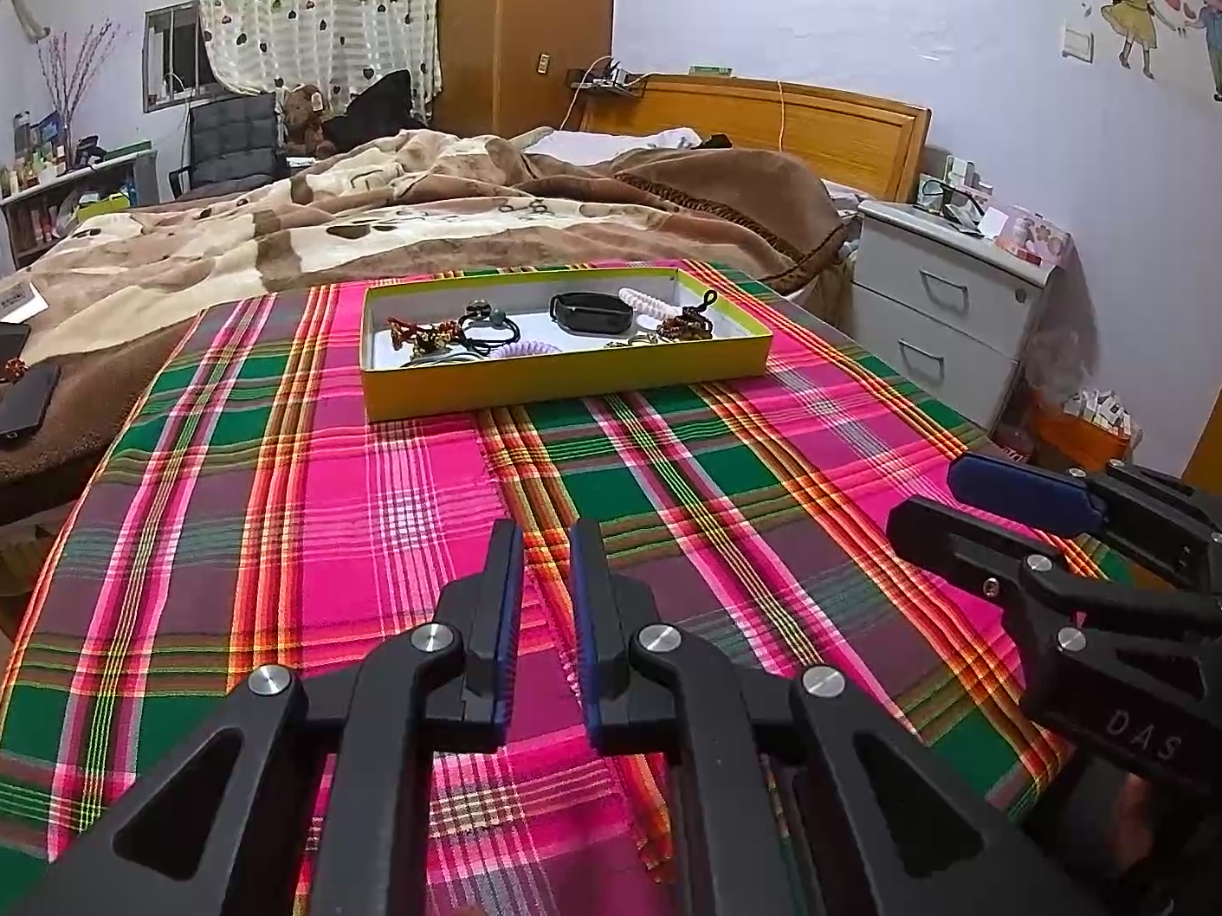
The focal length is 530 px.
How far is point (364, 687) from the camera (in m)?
0.067
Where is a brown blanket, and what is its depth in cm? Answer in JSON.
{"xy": [416, 203], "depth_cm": 113.1}
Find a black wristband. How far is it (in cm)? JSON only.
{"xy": [584, 312], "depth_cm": 40.7}
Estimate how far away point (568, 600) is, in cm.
20.0
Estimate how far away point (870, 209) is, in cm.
83.6
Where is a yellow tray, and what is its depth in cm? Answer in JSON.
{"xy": [584, 370], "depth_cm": 32.6}
